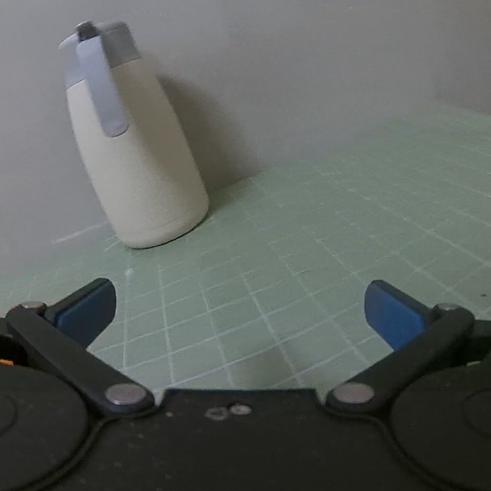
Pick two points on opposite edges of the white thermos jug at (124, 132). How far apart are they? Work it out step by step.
True size ≈ 12.0 cm
Opposite edges: (79, 151), (174, 112)
Size in pixels = √((174 - 79)² + (151 - 112)²) = 103 px
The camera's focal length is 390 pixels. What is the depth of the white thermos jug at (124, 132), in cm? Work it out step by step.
Distance from the camera = focal length × true size / size in pixels = 390 × 12.0 / 103 = 45.4 cm
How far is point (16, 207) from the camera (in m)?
0.522
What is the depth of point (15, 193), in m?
0.517
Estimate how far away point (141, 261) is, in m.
0.422
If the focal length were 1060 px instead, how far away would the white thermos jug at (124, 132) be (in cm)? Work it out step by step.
Distance from the camera = focal length × true size / size in pixels = 1060 × 12.0 / 103 = 123.5 cm
